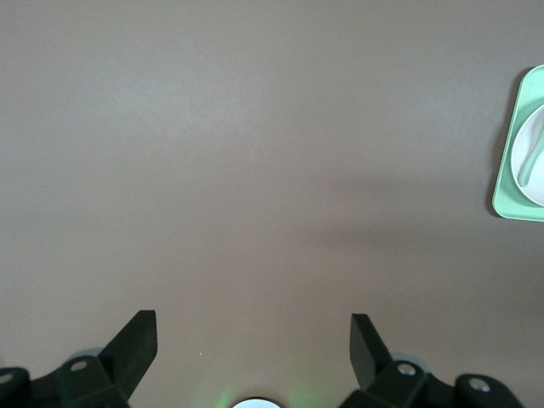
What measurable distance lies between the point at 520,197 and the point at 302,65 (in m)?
0.464

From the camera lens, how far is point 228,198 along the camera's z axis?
617 millimetres

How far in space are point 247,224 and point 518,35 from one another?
22.28 inches

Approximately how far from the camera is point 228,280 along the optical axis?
0.650 meters

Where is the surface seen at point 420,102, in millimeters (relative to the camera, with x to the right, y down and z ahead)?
(255, -184, 573)

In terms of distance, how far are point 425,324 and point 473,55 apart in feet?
1.654

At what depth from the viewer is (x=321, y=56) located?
22.16 inches

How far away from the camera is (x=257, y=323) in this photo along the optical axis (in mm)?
667

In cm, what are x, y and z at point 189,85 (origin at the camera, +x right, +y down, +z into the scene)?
(-15.1, -21.6, 57.9)

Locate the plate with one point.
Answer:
(536, 183)

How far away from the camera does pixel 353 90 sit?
0.573m

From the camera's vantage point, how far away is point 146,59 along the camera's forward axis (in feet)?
1.877

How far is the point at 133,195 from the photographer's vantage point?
2.039 ft

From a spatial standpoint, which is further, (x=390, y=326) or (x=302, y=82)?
(x=390, y=326)

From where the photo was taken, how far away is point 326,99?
1.891ft

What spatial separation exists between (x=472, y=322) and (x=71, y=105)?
0.870 meters

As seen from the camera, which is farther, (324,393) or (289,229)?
(324,393)
